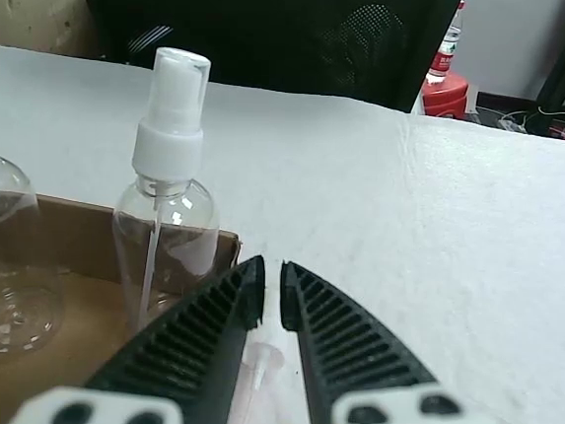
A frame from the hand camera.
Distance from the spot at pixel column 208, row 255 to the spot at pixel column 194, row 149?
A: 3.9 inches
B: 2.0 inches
B
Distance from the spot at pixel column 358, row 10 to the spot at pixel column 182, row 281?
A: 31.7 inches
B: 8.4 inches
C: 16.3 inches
C
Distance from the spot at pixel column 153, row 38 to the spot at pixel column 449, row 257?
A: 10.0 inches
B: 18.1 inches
B
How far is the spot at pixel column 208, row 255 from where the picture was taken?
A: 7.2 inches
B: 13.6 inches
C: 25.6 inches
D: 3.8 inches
A
